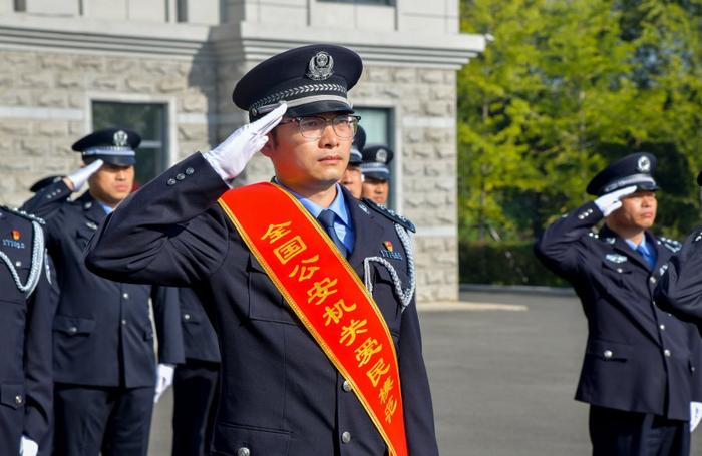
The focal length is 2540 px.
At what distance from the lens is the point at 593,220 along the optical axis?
13.5 metres

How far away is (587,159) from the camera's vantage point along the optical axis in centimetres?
6359

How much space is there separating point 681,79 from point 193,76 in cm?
2849

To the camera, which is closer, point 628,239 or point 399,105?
point 628,239

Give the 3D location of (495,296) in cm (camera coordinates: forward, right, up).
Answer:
(5006, 286, -134)

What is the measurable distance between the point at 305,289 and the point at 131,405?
6.54 meters

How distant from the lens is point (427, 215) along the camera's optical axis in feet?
131

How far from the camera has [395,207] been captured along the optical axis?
39229 mm

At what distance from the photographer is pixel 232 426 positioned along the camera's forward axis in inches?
280

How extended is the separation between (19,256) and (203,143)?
25348 mm

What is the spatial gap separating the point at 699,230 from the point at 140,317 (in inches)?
202

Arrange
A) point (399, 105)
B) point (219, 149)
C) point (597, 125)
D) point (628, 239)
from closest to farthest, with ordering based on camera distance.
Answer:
1. point (219, 149)
2. point (628, 239)
3. point (399, 105)
4. point (597, 125)

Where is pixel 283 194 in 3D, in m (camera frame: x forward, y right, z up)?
(7.53, -0.20, 0.10)

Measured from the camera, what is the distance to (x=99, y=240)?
6.94m

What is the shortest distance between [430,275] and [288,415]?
33170mm

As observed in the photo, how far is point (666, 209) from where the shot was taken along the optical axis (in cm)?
6860

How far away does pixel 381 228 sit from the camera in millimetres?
7738

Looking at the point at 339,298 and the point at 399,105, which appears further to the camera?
the point at 399,105

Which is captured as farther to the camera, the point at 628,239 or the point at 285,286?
the point at 628,239

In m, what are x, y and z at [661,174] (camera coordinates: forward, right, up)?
(69.37, 8.47, 1.45)

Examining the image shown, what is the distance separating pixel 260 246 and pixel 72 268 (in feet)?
21.1

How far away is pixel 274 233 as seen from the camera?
7.40 meters

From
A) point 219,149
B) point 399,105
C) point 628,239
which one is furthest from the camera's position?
point 399,105
